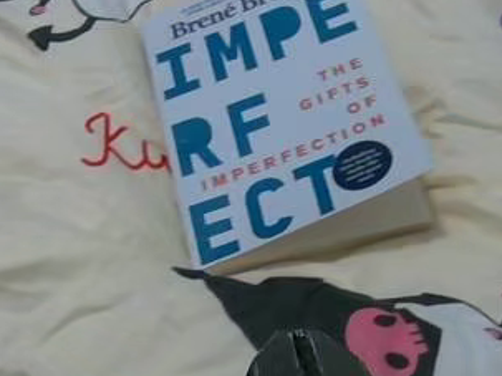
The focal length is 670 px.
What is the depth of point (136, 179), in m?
0.394
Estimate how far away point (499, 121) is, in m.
0.397
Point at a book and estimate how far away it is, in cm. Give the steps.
Position in the image: (280, 98)
Edges: (166, 132), (393, 78)
Apparent span = sqrt((393 - 166)^2 + (132 - 78)^2) = 233 px
Real span: about 13.9 cm
Depth = focal length * real span / apparent span = 670 * 13.9 / 233 = 40.0 cm
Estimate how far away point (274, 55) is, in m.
0.418
